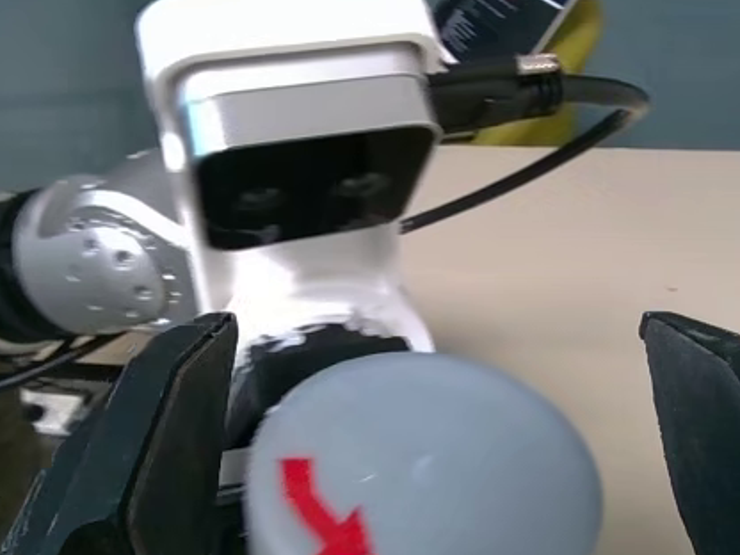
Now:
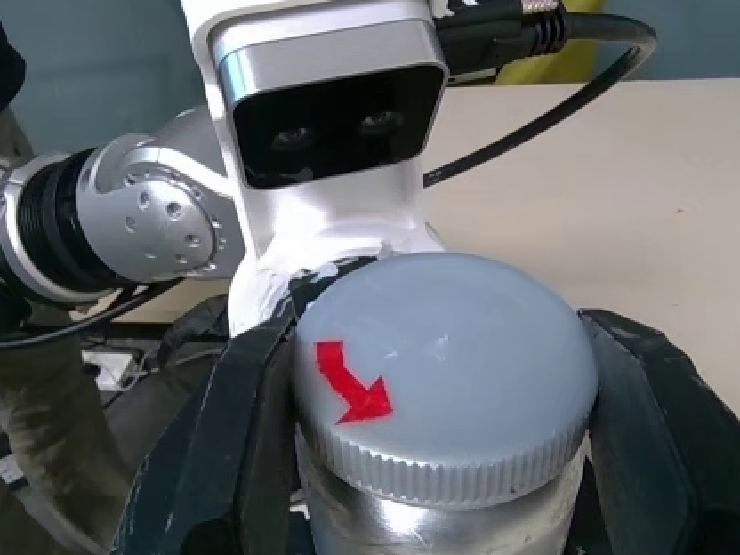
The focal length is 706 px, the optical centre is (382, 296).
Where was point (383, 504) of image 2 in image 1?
out of view
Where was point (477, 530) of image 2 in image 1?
out of view
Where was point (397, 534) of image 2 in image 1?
out of view
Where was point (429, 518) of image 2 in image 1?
out of view
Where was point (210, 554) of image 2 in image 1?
on the gripper
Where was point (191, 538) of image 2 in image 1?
on the gripper
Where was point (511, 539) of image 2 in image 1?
out of view
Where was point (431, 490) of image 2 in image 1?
out of view
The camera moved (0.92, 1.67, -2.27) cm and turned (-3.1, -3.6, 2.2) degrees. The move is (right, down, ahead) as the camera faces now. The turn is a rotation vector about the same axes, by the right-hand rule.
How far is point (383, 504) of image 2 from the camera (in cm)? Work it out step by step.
Match in image 1: out of view, so can't triangulate
Estimated depth ≈ 11.1 cm
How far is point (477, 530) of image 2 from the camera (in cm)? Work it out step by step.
Match in image 1: out of view, so can't triangulate
Estimated depth ≈ 11.4 cm
